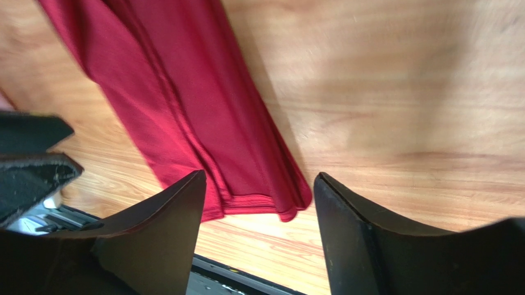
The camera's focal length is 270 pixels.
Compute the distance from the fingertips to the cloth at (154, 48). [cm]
Distance from the claw tips to the cloth is estimated at 13 centimeters.
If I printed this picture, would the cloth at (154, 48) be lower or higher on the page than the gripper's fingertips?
In the picture, the cloth at (154, 48) appears higher than the gripper's fingertips.
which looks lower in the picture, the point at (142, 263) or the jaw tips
In the picture, the point at (142, 263) appears lower than the jaw tips.
